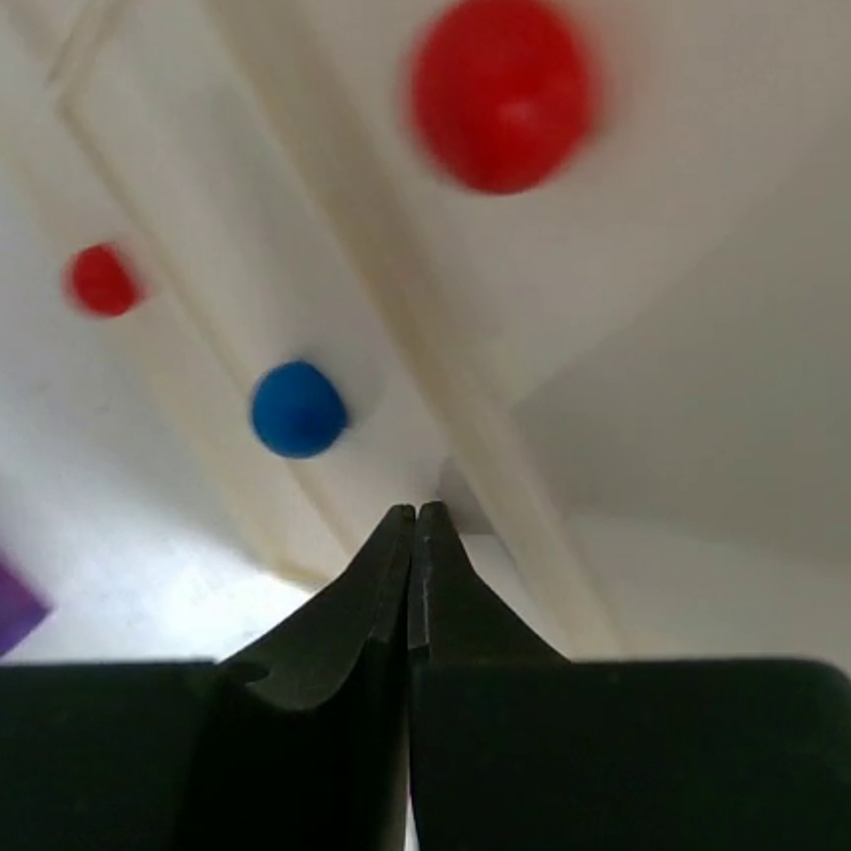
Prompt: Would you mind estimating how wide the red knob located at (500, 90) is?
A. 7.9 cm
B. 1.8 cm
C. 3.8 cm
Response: B

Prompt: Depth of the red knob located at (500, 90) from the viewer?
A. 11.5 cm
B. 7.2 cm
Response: B

